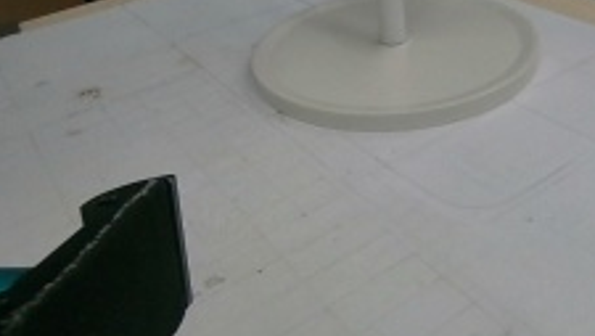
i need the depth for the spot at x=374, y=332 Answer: About 225 millimetres.
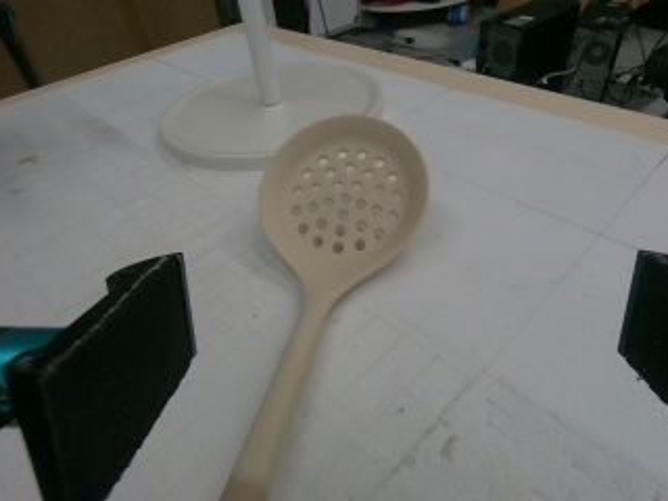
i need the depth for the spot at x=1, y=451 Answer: About 203 millimetres.
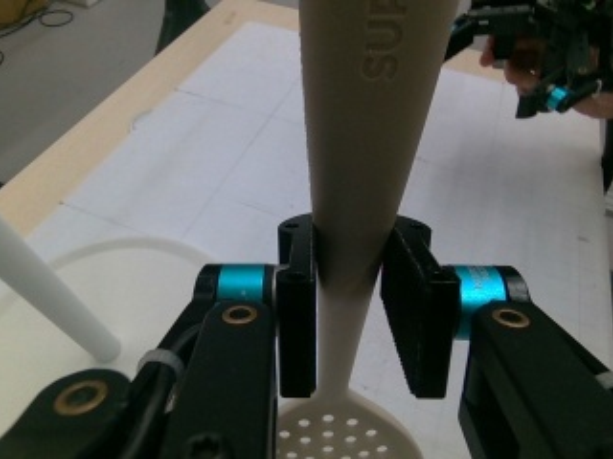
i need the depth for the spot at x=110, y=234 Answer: About 378 millimetres.
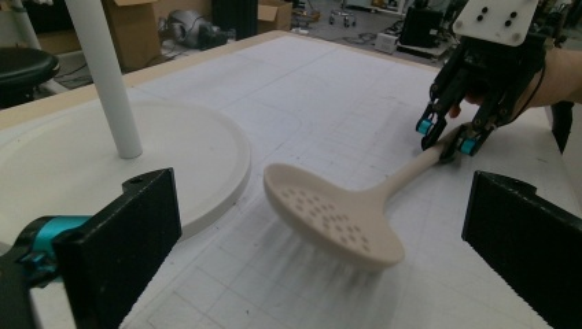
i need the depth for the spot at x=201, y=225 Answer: About 206 millimetres.
